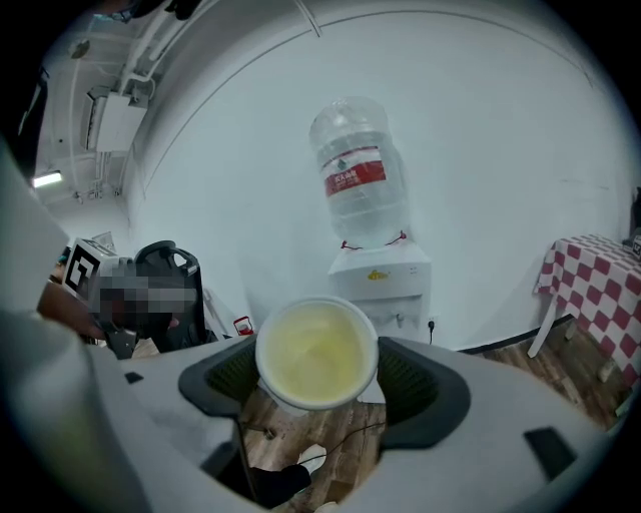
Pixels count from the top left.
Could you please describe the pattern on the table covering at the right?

It has a red and white checkered pattern.

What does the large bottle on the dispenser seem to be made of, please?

Clear plastic

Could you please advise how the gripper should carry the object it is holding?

Keep it upright and grip gently.

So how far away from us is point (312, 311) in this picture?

11 centimetres

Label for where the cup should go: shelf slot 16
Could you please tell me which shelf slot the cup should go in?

Shelf slot 16

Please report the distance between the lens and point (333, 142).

35 centimetres

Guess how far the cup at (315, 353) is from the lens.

10 centimetres

